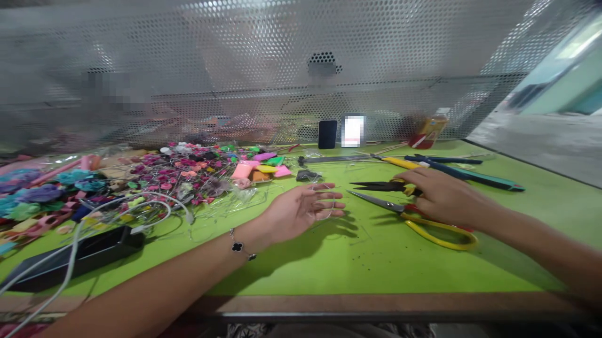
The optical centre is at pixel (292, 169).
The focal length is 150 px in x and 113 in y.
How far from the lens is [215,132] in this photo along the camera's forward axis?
75.5cm

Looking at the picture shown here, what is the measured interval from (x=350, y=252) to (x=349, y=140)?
50.9 centimetres

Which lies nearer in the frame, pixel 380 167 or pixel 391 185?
pixel 391 185

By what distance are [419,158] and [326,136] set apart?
1.079ft

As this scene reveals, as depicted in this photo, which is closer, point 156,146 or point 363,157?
point 363,157

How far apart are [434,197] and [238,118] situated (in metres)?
0.989

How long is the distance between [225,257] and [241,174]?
294mm

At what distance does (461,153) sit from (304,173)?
580mm

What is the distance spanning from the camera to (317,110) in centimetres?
90.5

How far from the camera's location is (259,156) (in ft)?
1.651

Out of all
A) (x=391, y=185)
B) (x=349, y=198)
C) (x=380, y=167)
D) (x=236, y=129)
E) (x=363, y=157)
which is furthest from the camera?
(x=236, y=129)

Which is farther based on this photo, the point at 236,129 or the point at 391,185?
the point at 236,129

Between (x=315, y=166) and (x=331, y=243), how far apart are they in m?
0.306

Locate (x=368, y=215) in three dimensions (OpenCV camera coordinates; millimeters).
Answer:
(162, 131, 315)

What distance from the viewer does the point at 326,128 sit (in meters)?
0.576

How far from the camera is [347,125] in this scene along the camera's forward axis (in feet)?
1.945

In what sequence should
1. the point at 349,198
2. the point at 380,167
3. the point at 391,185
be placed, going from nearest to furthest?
the point at 391,185, the point at 349,198, the point at 380,167

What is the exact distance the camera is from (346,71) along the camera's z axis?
902 millimetres

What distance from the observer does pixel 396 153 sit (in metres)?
0.543

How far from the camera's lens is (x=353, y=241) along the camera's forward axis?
0.884 feet

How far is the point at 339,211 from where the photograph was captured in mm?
248

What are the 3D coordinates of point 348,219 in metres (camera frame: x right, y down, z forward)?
(0.117, 0.140, 0.308)

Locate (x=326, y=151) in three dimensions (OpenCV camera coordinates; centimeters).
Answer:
(13.8, -9.5, 59.8)
